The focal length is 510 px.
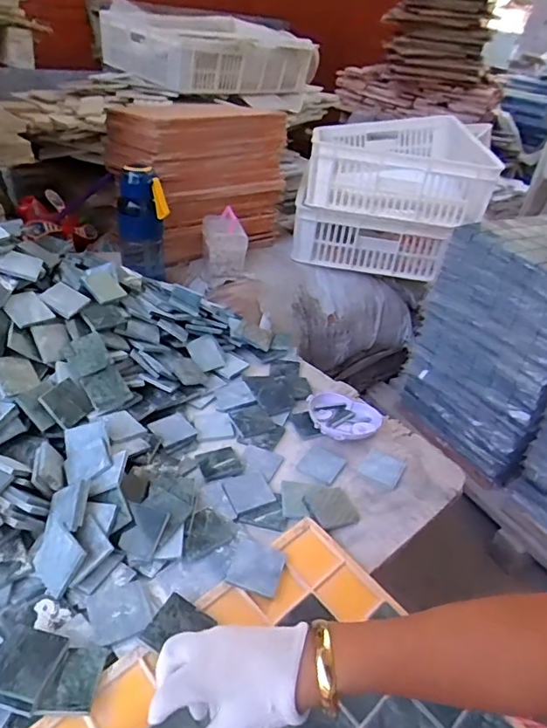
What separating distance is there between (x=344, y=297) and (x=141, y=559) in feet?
3.294

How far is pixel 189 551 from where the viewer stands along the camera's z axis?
0.504 meters

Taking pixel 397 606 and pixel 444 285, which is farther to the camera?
pixel 444 285

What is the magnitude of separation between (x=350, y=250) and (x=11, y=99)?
103.0 centimetres

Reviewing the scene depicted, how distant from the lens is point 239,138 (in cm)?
115.6

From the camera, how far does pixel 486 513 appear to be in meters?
1.111

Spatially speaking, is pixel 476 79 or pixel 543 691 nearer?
pixel 543 691

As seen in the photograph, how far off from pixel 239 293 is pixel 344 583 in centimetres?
74.1

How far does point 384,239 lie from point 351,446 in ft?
2.469

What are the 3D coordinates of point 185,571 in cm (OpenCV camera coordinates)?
(-8.5, 20.0, 49.4)

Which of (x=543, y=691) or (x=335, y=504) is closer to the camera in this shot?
(x=543, y=691)

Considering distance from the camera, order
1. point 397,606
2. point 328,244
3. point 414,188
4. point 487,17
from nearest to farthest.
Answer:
point 397,606 < point 414,188 < point 328,244 < point 487,17

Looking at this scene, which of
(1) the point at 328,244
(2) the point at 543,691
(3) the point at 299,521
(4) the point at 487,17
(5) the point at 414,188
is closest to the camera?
(2) the point at 543,691

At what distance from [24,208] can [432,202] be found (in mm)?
956

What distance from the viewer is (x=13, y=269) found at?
2.021 ft

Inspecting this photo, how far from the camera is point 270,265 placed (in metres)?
1.279

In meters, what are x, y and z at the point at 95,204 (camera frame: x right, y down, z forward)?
(-0.494, -0.443, 1.421)

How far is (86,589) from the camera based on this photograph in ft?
1.527

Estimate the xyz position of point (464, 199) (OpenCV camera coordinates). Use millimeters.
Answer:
(425, -366, 1137)

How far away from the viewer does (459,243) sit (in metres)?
1.066

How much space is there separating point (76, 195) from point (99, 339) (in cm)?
95.6

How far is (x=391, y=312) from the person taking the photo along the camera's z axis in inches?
54.30

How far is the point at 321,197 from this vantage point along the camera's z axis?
1244 mm
